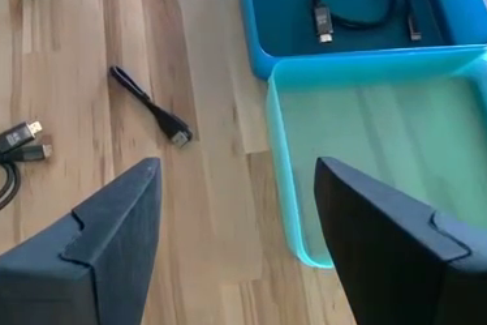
Would at least one of these be false in the camera view: 'the connector at (322, 15) is left of the gripper', 'the gripper is right of the connector at (322, 15)'?
Yes
Does the left side of the frame lie nearer to the connector at (322, 15) than the right side does?
No
